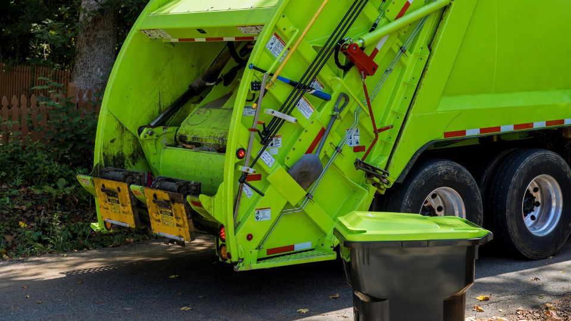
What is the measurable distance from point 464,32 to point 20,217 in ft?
15.9

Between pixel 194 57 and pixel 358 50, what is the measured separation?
180 centimetres

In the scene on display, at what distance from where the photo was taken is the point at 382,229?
12.3ft

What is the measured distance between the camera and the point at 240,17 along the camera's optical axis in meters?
5.45

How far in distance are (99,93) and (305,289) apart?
183 inches

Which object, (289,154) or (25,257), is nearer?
(289,154)

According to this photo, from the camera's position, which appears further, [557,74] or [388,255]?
[557,74]

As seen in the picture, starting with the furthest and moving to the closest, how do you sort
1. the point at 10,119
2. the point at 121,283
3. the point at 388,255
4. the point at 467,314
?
1. the point at 10,119
2. the point at 121,283
3. the point at 467,314
4. the point at 388,255

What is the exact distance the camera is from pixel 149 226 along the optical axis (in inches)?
251

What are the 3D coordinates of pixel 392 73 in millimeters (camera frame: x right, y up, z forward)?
(844, 689, 5812)

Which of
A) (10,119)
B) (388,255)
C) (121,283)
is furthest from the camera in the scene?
(10,119)

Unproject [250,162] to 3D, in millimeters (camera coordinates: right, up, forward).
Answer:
(-245, -15, 5180)

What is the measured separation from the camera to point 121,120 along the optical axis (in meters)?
6.33

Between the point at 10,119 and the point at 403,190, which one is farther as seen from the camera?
the point at 10,119

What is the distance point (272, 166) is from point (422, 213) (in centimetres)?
160

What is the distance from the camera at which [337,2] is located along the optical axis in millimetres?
5504

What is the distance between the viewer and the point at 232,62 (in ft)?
21.7

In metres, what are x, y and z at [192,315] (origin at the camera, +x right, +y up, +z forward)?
(-0.66, -1.11, 5.25)

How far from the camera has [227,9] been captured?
18.6 feet

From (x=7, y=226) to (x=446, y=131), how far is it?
4.51m

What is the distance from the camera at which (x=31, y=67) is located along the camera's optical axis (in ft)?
57.2

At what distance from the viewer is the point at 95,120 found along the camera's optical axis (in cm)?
871

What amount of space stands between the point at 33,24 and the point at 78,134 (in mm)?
7945
